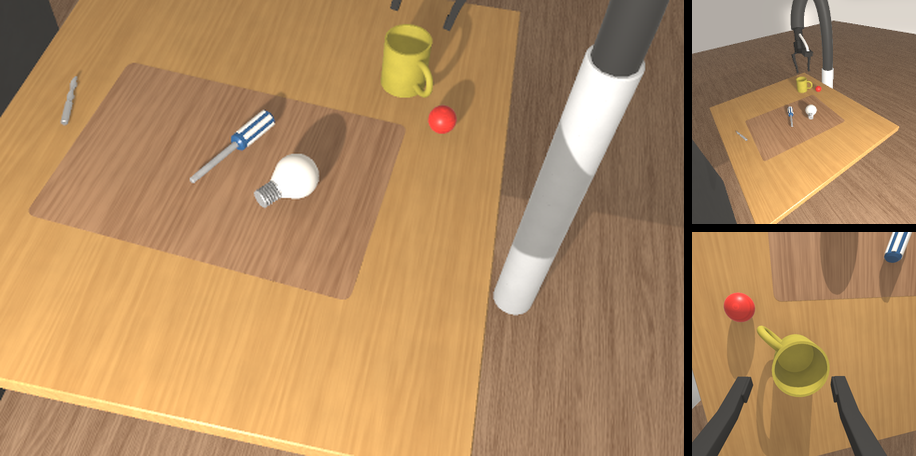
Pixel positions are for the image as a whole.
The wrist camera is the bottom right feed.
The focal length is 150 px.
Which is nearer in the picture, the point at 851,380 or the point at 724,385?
the point at 724,385

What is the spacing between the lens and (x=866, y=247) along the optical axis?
0.773ft

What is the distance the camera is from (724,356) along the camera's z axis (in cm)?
23.1

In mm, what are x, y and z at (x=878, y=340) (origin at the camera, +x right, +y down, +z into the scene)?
(134, -7, 265)

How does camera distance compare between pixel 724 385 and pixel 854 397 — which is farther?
pixel 854 397

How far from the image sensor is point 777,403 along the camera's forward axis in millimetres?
256

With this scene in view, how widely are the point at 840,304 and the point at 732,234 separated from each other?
18.7 centimetres

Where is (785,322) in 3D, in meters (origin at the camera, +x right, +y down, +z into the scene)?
(-0.029, -0.034, 0.236)

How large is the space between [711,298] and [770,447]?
0.272 metres

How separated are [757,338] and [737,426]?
0.157 metres

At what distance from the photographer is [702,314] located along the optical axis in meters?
0.217

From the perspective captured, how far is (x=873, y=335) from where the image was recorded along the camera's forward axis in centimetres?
26.3

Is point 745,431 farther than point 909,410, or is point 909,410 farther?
point 909,410

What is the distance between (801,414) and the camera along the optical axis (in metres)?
0.267

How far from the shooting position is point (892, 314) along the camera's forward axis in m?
0.261

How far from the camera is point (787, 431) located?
0.268m

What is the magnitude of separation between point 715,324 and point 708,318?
1.2 cm
